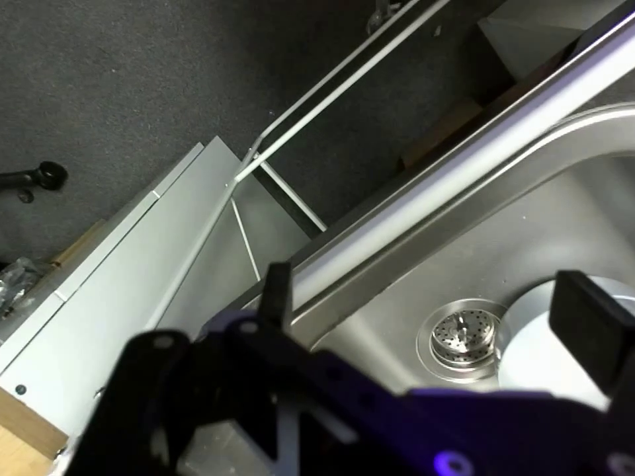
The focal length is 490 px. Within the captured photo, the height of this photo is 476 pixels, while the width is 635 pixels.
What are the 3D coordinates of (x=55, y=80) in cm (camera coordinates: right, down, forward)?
(-65.4, -39.4, 121.7)

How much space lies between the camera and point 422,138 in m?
1.236

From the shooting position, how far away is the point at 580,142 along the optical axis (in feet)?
1.003

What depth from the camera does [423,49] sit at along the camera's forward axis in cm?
115.4

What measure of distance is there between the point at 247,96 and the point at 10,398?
36.24 inches

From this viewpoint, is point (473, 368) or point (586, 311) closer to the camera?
point (586, 311)

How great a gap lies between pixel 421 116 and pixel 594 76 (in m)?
0.999

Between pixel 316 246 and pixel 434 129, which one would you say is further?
pixel 434 129

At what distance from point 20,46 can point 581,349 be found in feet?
4.618

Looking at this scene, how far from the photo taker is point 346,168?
1.282m

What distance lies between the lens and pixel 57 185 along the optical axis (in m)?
1.319

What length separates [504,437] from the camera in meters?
0.085

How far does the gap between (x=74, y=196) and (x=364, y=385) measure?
1.438m

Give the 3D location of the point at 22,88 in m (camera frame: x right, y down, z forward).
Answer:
(-0.744, -0.376, 1.230)

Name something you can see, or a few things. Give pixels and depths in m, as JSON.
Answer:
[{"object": "round whitish dish", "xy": [533, 361], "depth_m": 0.560}]

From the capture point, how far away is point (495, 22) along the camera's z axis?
3.051ft

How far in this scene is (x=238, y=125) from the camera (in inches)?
49.21

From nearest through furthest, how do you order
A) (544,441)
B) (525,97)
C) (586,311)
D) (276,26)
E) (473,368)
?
(544,441)
(586,311)
(525,97)
(473,368)
(276,26)
